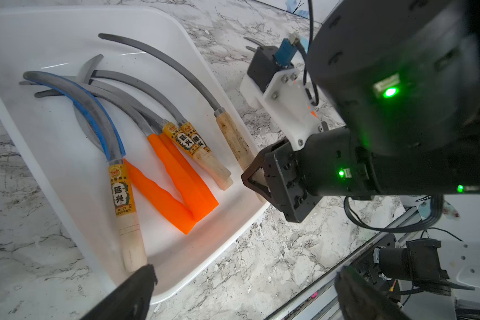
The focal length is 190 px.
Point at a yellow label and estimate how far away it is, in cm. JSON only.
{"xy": [121, 184], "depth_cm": 24.3}
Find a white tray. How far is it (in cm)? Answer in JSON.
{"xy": [47, 39], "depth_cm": 24.6}
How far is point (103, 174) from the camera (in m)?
0.263
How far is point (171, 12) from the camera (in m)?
0.410
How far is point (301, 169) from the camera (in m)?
0.169
